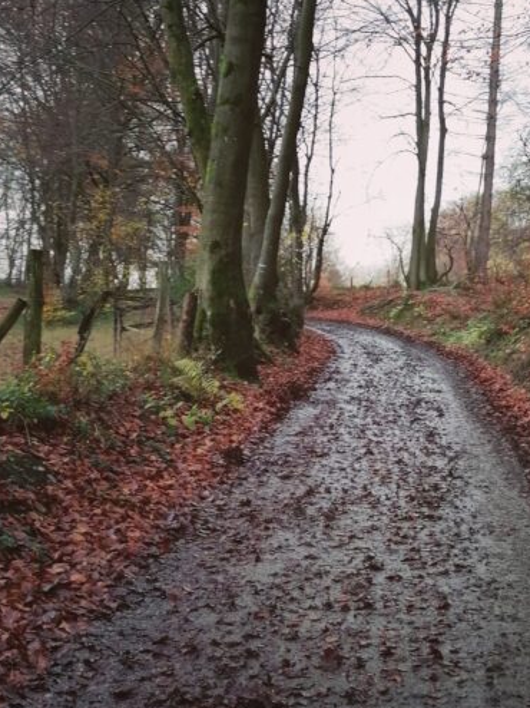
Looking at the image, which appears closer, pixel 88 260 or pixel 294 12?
pixel 294 12

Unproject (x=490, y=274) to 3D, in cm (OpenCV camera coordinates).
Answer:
(834, -289, 2705)

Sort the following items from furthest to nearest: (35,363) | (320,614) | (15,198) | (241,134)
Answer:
(15,198) → (241,134) → (35,363) → (320,614)

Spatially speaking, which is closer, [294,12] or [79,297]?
[294,12]

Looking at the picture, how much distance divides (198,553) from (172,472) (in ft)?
6.68

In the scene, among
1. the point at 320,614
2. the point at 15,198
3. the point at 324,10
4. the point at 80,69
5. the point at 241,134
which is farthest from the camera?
the point at 15,198

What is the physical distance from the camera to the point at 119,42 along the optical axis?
57.1 ft

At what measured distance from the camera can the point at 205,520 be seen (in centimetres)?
681

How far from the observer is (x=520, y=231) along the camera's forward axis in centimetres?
3429

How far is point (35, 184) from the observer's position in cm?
2542

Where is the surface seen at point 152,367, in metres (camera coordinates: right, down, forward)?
(-1.52, 0.22, 10.67)

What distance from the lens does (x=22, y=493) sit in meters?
6.29

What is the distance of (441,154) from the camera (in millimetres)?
28594

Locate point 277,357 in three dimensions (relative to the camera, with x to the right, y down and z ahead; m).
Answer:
(0.29, 0.10, 15.04)

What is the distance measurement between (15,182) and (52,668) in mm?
37623

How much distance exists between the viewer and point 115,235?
22.2 m

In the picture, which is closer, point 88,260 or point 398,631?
point 398,631

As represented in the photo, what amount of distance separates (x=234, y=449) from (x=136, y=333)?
13.6 metres

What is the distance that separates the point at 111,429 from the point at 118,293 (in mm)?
3715

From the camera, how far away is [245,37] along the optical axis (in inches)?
462

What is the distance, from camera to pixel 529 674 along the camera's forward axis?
164 inches

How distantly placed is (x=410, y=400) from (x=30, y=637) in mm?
8812

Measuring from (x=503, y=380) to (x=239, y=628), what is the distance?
1073 centimetres
